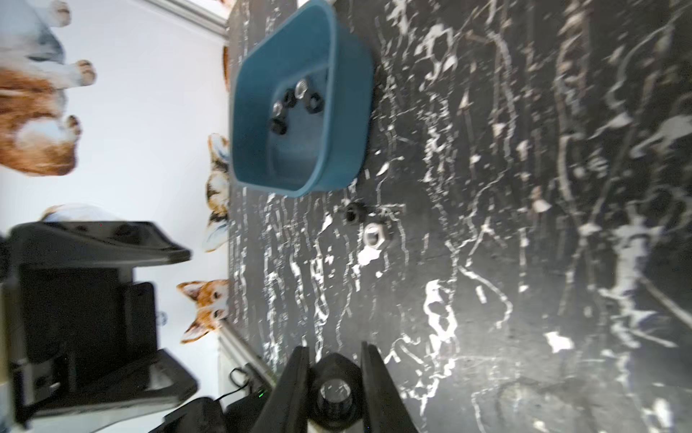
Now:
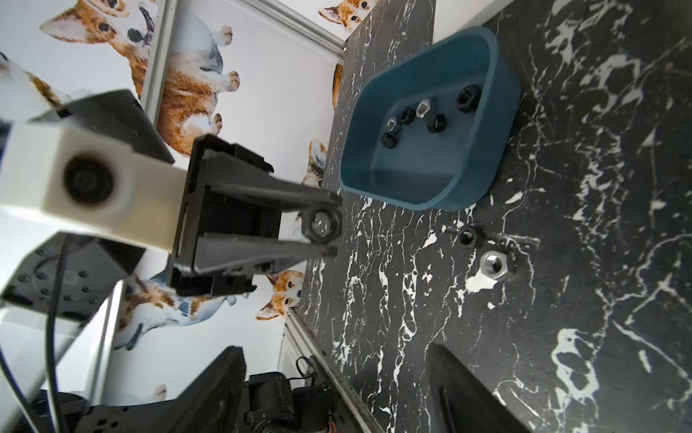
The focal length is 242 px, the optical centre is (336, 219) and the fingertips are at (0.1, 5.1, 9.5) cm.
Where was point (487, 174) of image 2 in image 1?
[355, 150]
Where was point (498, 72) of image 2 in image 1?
[340, 45]
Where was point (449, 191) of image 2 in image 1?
[318, 173]
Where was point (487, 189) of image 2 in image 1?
[361, 164]
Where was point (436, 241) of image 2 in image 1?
[332, 222]
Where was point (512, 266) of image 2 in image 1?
[388, 234]
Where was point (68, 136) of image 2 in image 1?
out of view
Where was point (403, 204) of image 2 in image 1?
[286, 192]
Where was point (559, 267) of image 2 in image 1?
[420, 227]
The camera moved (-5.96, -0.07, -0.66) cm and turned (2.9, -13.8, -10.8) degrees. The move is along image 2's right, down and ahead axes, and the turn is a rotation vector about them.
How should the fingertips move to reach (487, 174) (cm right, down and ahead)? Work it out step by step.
Same point in image 1: (355, 150)
Lens distortion: small
Corrected for the turn = (355, 150) rotated by (-2.9, 13.8, 10.8) degrees = (427, 170)
Parallax in x = 427 − 487 = -60 px
Pixels from centre = 427 − 336 = 91 px
Depth = (focal length × move right − pixels from centre × move ahead) ÷ parallax = (242 × (-5.96) − 91 × (-0.66)) ÷ (-60) = (-1442.32 − (-60.06)) ÷ (-60) = -1382.26 ÷ (-60) = 23.0 cm
Right of the camera ≈ 14.4 cm
Down from the camera ≈ -4.0 cm
Offset = (right, down, depth) − fingertips = (14.4, -4.0, 23.0) − (0.1, 5.1, 9.5) = (14.3, -9.1, 13.5) cm
Would the fingertips close on that exact spot? no
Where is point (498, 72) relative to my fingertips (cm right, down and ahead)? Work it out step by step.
Same point in image 1: (340, 45)
Lens distortion: small
Corrected for the turn = (340, 45) rotated by (-2.9, 13.8, 10.8) degrees = (431, 64)
Parallax in x = 431 − 498 = -67 px
Pixels from centre = 431 − 336 = 95 px
Depth = (focal length × move right − pixels from centre × move ahead) ÷ parallax = (242 × (-5.96) − 95 × (-0.66)) ÷ (-67) = (-1442.32 − (-62.7)) ÷ (-67) = -1379.62 ÷ (-67) = 20.6 cm
Right of the camera ≈ 13.9 cm
Down from the camera ≈ -11.7 cm
Offset = (right, down, depth) − fingertips = (13.9, -11.7, 20.6) − (0.1, 5.1, 9.5) = (13.8, -16.8, 11.1) cm
Would the fingertips close on that exact spot? no
